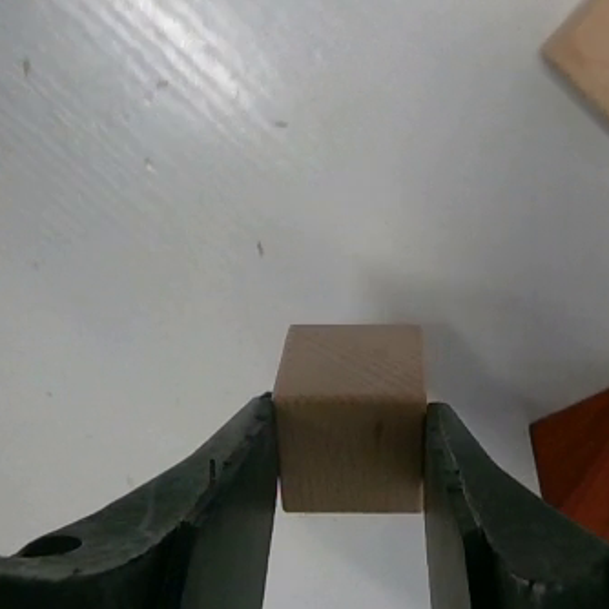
How far into the scene is the light tan cube at (x=349, y=391), counting from the camera? Tell me briefly. -> About 136 millimeters from the camera.
What's the actual width across the light tan cube at (x=349, y=391)? Tell me briefly. -> 28 millimeters or so.
